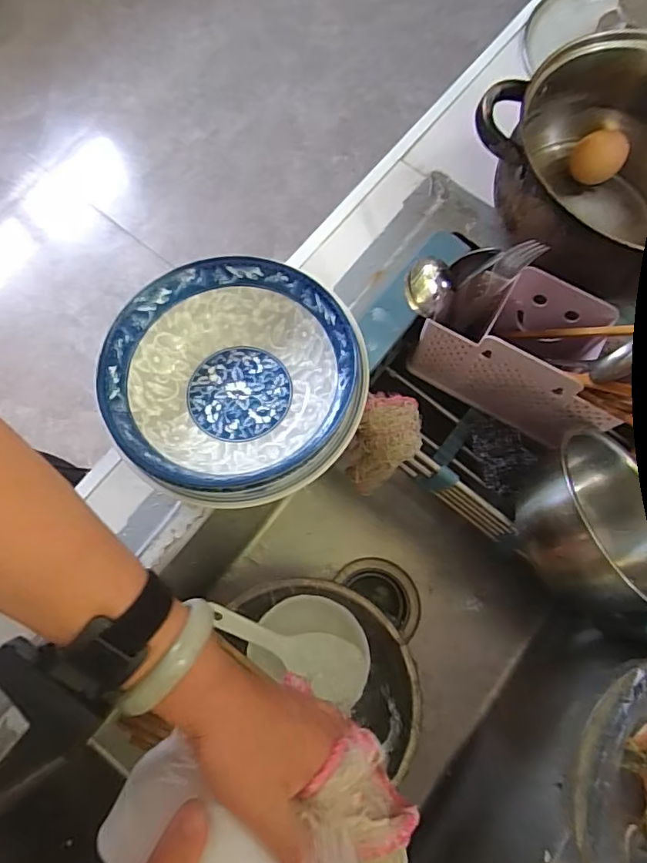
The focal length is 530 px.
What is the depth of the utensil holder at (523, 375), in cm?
48.3
